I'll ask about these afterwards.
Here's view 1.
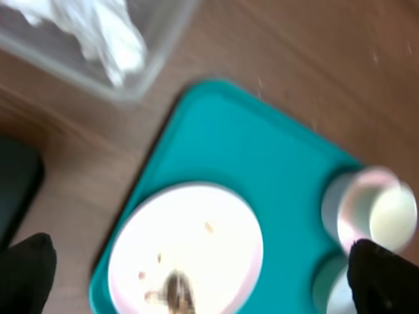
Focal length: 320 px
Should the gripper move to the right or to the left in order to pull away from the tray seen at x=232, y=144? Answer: Left.
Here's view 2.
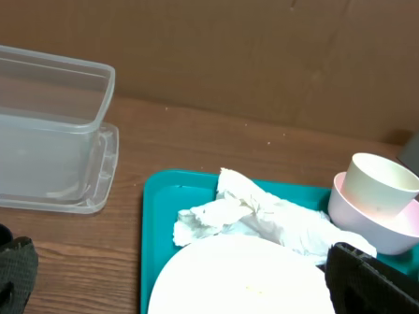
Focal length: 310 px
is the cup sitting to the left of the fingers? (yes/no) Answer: No.
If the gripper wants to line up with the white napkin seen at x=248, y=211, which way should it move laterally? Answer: Right.
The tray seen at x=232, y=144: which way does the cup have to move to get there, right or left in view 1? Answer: Left.
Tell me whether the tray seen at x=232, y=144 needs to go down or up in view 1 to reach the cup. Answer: Down.
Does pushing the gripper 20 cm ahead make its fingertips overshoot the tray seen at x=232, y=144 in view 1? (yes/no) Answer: No.
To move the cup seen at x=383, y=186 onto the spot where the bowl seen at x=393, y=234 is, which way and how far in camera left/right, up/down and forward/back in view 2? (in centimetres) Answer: Right by 1.0 cm, then down by 5.2 cm, then back by 0.2 cm.
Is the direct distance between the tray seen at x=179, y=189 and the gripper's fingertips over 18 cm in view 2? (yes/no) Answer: Yes.
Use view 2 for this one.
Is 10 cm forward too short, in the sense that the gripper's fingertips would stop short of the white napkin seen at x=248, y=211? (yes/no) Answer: Yes.
